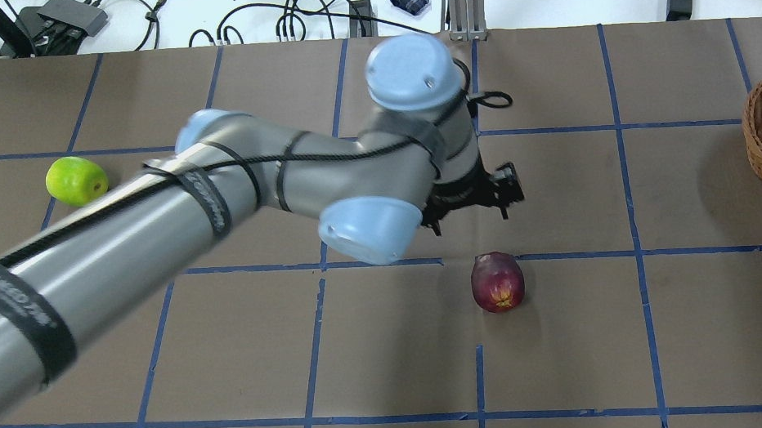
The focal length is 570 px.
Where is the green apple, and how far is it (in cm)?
(73, 181), 90.4 cm
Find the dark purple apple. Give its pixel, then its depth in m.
(498, 283), 0.790 m
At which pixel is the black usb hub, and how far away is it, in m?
(60, 27), 1.230 m
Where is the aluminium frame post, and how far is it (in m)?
(463, 7), 0.999 m
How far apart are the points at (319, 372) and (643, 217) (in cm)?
54.8
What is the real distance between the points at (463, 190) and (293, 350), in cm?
38.9
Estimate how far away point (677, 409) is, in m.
0.774
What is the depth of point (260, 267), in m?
0.901
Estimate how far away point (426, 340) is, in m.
0.835
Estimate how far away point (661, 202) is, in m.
0.908
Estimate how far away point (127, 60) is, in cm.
110.0
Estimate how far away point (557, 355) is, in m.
0.814
